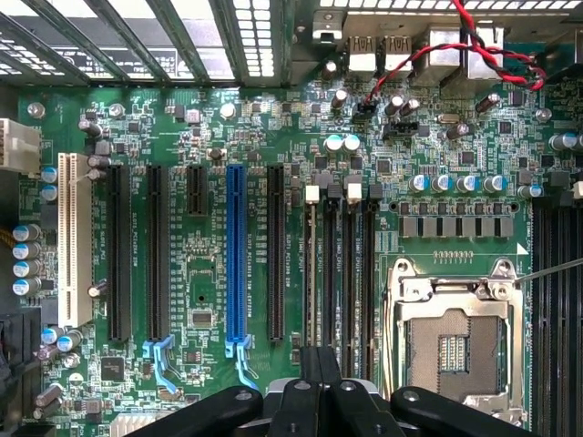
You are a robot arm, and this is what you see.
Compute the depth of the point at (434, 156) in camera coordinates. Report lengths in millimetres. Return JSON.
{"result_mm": 194}
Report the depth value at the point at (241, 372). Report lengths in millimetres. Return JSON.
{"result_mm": 176}
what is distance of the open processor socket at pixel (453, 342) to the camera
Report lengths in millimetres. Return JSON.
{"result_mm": 192}
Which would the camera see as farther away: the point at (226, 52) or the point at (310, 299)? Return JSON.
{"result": "point at (310, 299)"}
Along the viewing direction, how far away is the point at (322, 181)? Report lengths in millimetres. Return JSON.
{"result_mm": 190}
